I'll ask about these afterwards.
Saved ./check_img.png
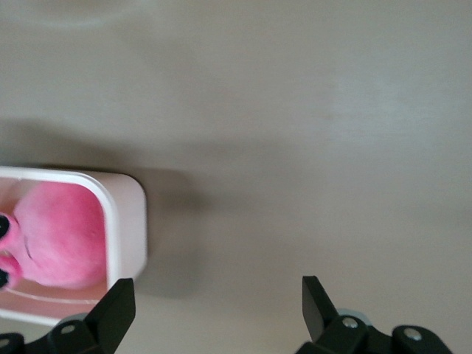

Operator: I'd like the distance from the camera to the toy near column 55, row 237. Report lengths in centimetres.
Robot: 42.9 centimetres
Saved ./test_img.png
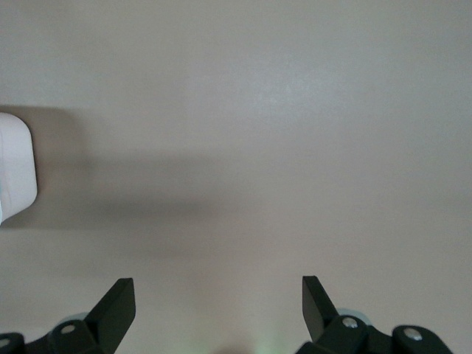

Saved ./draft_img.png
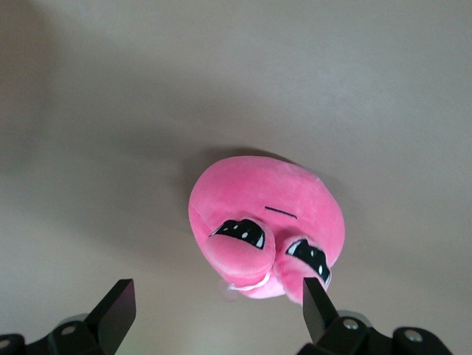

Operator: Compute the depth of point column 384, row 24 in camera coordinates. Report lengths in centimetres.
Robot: 32.6 centimetres
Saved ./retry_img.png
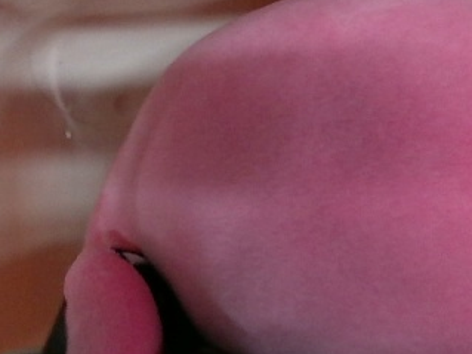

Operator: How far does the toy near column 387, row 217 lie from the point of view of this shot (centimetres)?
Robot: 12.7 centimetres
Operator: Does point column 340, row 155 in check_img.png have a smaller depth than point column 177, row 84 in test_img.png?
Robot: yes
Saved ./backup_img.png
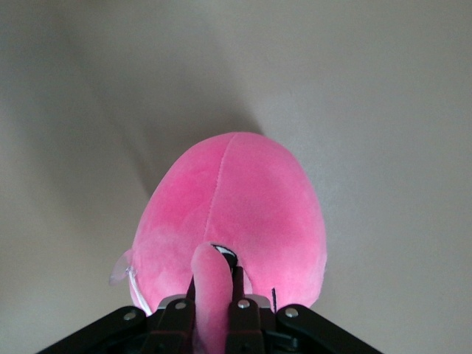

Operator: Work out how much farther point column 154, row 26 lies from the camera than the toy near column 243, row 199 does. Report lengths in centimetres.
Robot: 16.3 centimetres
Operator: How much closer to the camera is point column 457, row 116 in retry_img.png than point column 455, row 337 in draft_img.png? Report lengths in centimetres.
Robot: 31.6 centimetres
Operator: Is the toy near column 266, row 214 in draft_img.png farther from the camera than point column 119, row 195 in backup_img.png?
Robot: no
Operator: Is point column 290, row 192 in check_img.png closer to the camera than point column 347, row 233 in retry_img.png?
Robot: no
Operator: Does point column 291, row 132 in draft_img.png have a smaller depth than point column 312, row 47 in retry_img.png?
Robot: no
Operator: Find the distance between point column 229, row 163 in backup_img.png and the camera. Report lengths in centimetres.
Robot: 20.1 centimetres
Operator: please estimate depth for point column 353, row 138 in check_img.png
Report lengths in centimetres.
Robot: 43.8 centimetres
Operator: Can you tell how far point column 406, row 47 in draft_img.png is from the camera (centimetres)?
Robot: 33.1 centimetres
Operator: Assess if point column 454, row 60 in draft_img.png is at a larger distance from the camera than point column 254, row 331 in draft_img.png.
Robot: no
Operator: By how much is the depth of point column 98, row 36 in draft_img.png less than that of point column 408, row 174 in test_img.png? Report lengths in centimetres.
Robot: 23.5 centimetres
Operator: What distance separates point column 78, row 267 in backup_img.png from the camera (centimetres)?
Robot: 40.6 centimetres
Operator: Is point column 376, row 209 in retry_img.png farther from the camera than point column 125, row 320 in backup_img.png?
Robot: yes
